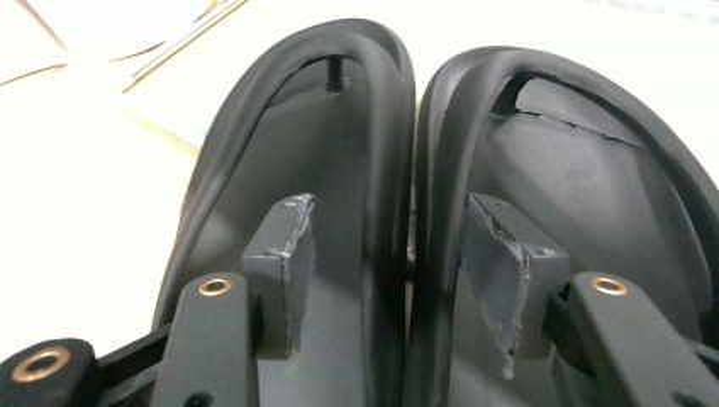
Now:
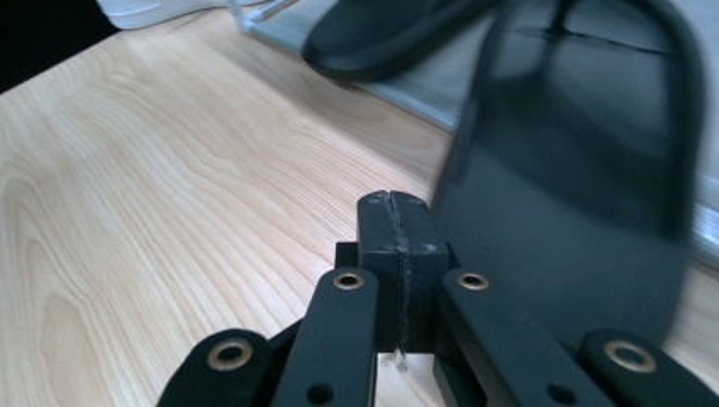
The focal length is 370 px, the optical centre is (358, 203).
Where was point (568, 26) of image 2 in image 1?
[518, 103]
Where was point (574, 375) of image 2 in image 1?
on the gripper
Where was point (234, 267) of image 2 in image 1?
out of view
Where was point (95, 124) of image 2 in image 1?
out of view
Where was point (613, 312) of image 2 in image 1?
out of view
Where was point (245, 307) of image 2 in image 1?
out of view
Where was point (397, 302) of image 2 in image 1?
on the gripper
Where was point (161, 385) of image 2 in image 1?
out of view
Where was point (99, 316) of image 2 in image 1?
out of view
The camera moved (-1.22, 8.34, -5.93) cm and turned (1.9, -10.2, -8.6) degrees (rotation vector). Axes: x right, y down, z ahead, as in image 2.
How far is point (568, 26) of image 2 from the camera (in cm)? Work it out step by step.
In image 1: (518, 103)
Lens distortion: small
Without the rotation = (518, 103) rotated by (-1.9, 10.2, 8.6) degrees = (616, 139)
Shift in y = 139 - 26 = 113 px
Pixels from centre = 139 - 203 = -64 px
Depth = (focal length * move down - pixels from centre * move ahead) / shift = (370 * 8.34 - (-64) * (-5.93)) / 113 = (3085.8 - 379.52) / 113 = 2706.28 / 113 = 23.9 cm
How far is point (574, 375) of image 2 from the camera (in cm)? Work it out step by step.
In image 1: it moves with the camera, so can't triangulate
Depth by eye: about 5.0 cm
